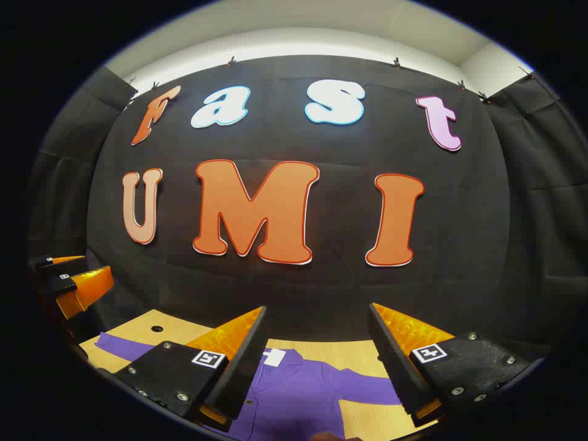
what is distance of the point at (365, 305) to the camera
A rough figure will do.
It's roughly 55 cm from the lens.
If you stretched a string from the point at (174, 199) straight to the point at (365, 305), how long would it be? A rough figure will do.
I get 73 cm.
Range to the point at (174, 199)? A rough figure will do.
55 cm or so.
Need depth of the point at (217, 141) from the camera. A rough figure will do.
It's roughly 53 cm from the lens.
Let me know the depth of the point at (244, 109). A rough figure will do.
The camera is 51 cm from the point at (244, 109).
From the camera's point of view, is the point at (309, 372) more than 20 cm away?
yes
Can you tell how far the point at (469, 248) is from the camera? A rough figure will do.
Approximately 48 cm.
